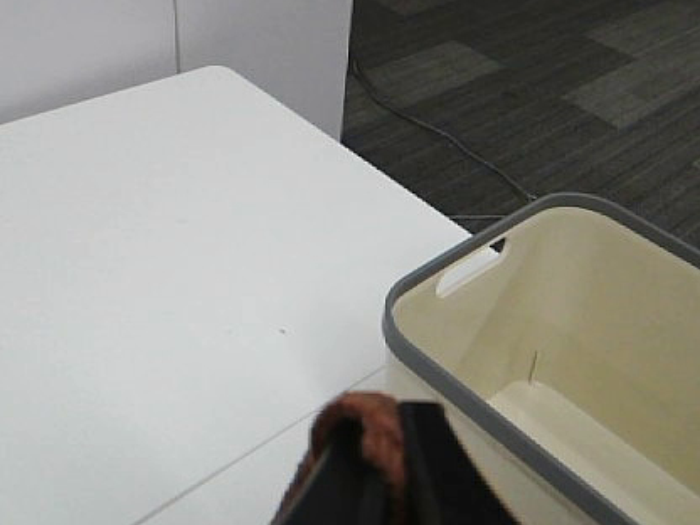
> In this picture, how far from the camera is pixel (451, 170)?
2441mm
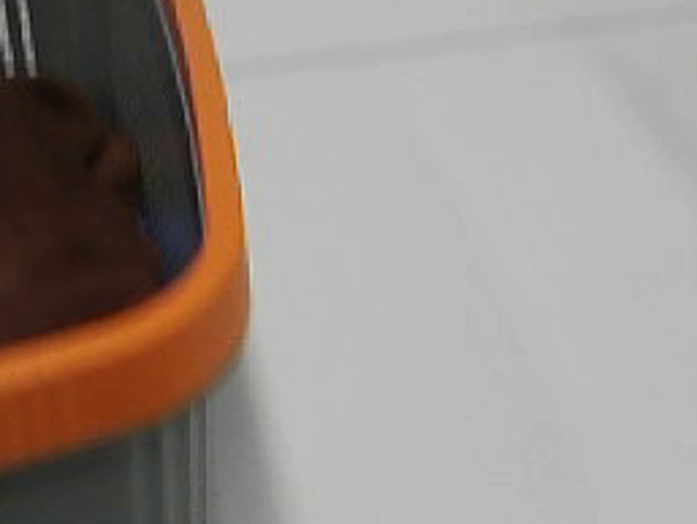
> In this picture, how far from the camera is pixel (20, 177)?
522mm
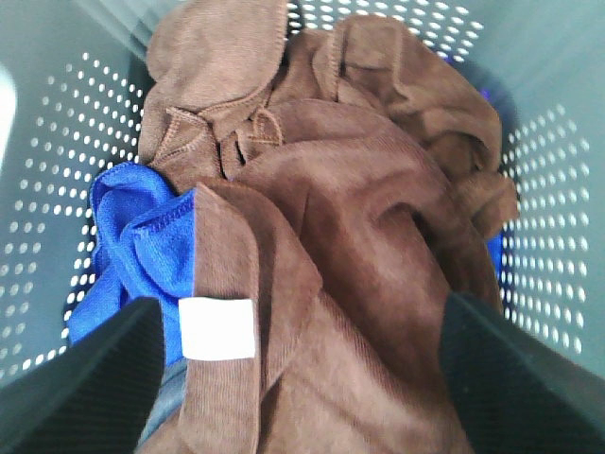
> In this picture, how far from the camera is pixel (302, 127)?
270mm
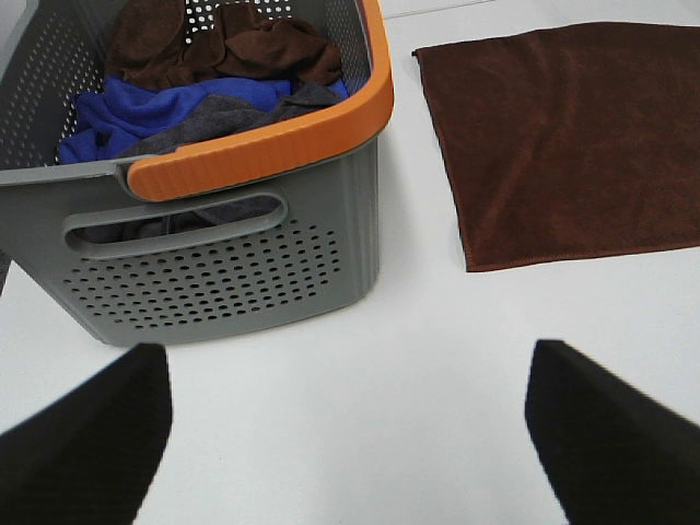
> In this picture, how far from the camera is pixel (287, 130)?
262mm
